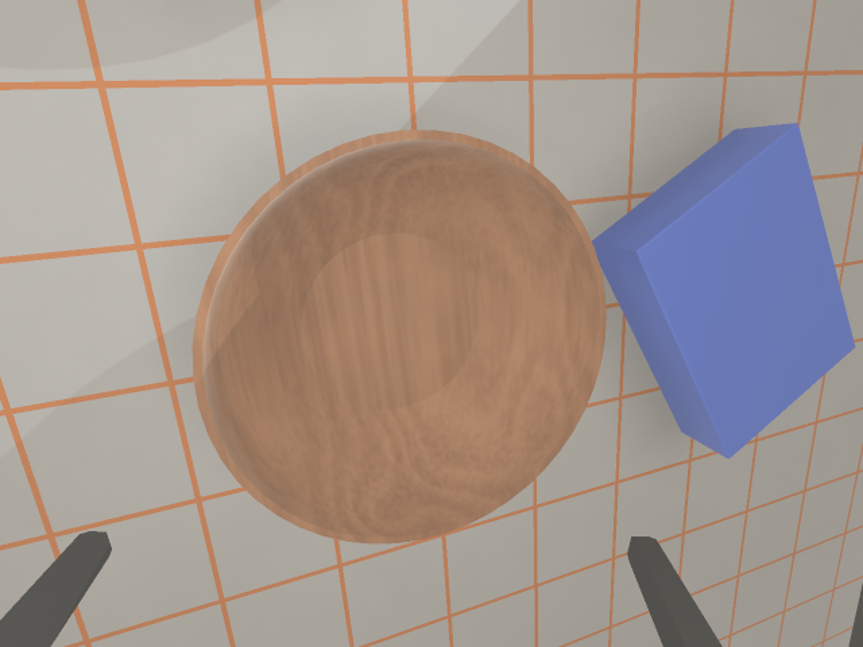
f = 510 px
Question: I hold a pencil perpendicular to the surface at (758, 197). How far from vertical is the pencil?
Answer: 0°

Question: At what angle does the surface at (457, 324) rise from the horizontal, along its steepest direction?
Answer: 0°

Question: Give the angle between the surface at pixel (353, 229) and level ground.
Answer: 37°

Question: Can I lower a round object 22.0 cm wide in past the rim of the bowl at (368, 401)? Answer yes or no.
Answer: No

